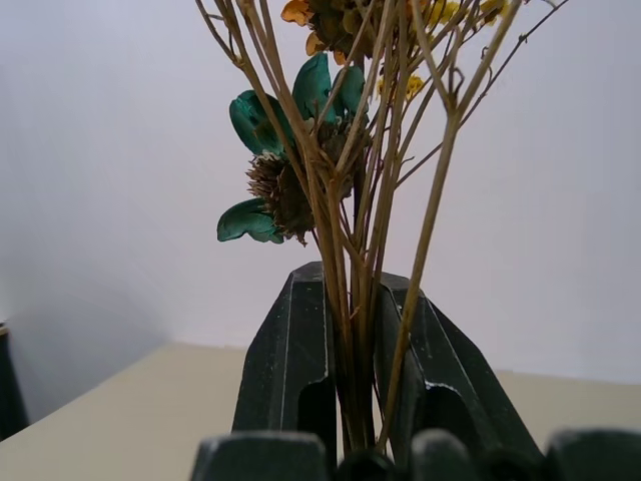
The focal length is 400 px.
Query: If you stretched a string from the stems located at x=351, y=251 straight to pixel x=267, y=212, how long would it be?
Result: Around 34mm, point to point.
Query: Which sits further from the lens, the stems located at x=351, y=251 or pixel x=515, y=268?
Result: The more distant is pixel x=515, y=268.
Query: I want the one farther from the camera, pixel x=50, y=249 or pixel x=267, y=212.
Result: Farther: pixel x=50, y=249
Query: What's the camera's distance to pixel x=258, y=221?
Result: The camera is 105mm from pixel x=258, y=221.
